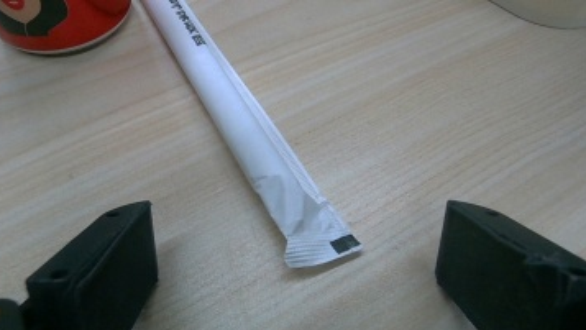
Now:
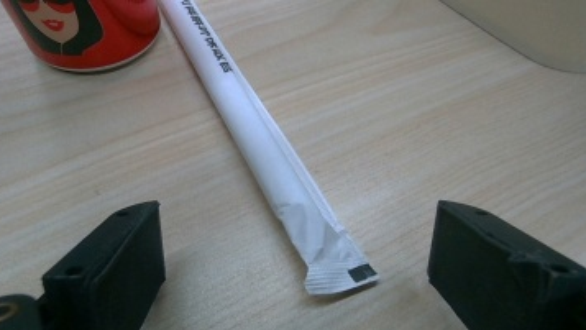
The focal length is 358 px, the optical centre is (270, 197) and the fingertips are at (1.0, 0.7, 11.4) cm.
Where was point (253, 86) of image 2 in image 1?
[230, 59]
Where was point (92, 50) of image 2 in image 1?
[58, 29]
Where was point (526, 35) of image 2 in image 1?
out of view
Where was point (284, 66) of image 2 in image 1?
[262, 37]
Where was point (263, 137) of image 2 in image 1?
[239, 110]
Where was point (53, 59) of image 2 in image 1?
[19, 42]
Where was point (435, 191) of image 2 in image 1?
[420, 157]
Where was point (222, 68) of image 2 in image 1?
[195, 41]
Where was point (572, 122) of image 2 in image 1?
[562, 80]
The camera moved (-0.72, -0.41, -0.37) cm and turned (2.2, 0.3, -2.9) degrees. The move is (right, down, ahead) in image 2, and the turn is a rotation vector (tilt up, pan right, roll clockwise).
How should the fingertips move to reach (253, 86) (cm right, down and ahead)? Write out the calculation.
Match in image 1: (230, 59)
Lens distortion: small
With the camera's turn undone = (230, 59) rotated by (-2.2, -0.3, 2.9) degrees = (235, 73)
Disparity in x = 235 - 253 = -18 px
Pixels from centre = 235 - 270 = -35 px
Depth = (focal length × move right - pixels from centre × move ahead) / disparity = (358 × (-0.72) - (-35) × (-0.37)) / (-18) = (-257.76 - 12.95) / (-18) = -270.71 / (-18) = 15.0 cm
Right of the camera = (x - centre x) × depth / focal length = (253 - 270) × 15.0 / 358 = -0.7 cm
Down from the camera = (y - centre y) × depth / focal length = (86 - 197) × 15.0 / 358 = -4.7 cm
Offset = (right, down, depth) - fingertips = (-0.7, -4.7, 15.0) - (1.0, 0.7, 11.4) = (-1.7, -5.4, 3.6) cm
Between the fingers? no
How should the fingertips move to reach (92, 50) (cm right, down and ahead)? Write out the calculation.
Match in image 1: (58, 29)
Lens distortion: small
With the camera's turn undone = (58, 29) rotated by (-2.2, -0.3, 2.9) degrees = (68, 35)
Disparity in x = 68 - 92 = -24 px
Pixels from centre = 68 - 270 = -202 px
Depth = (focal length × move right - pixels from centre × move ahead) / disparity = (358 × (-0.72) - (-202) × (-0.37)) / (-24) = (-257.76 - 74.74) / (-24) = -332.5 / (-24) = 13.9 cm
Right of the camera = (x - centre x) × depth / focal length = (92 - 270) × 13.9 / 358 = -6.9 cm
Down from the camera = (y - centre y) × depth / focal length = (50 - 197) × 13.9 / 358 = -5.7 cm
Offset = (right, down, depth) - fingertips = (-6.9, -5.7, 13.9) - (1.0, 0.7, 11.4) = (-7.9, -6.4, 2.5) cm
Between the fingers? no
